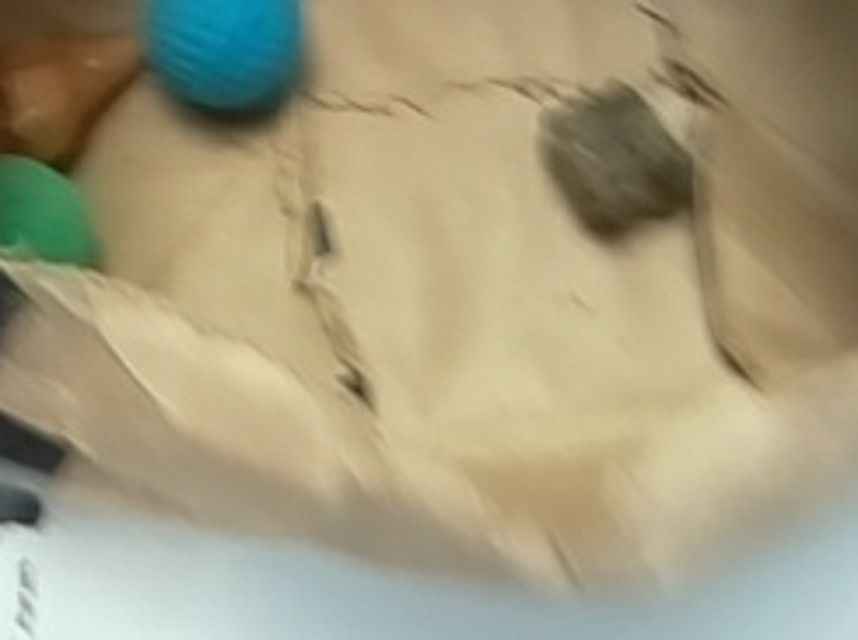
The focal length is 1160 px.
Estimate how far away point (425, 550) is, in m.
0.17
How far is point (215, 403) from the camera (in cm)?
17.1
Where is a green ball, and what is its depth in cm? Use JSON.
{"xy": [15, 208], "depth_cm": 27.2}
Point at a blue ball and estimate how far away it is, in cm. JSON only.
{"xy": [225, 5], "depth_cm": 27.5}
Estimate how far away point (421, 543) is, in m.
0.17
